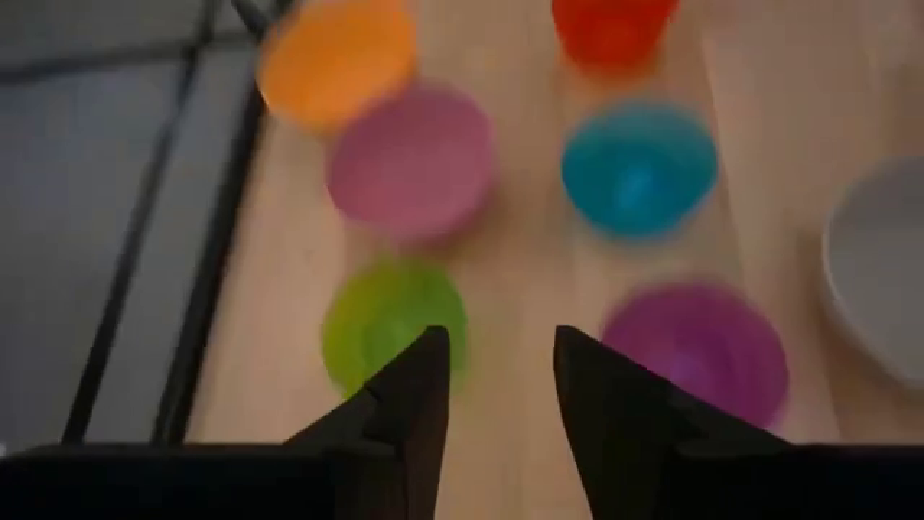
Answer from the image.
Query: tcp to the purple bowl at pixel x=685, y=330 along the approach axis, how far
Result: Still 21.8 cm.
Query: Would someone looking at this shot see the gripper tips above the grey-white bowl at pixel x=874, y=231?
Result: Nope.
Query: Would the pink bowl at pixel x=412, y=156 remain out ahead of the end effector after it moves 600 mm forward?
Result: nope
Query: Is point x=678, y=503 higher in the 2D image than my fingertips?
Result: Nope.
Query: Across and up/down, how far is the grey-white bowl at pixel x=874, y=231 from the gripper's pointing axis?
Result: To line the gripper up with the grey-white bowl at pixel x=874, y=231 in its own frame, it should move 29.6 cm right and 4.0 cm down.
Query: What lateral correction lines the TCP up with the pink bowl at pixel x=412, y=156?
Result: Roughly 5.9 cm left.
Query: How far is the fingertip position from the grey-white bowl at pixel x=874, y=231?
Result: roughly 38.3 cm
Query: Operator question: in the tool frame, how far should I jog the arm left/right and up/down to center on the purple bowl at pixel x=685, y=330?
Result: To center the purple bowl at pixel x=685, y=330 on the tool axis, the gripper moves 15.5 cm right and 11.1 cm down.
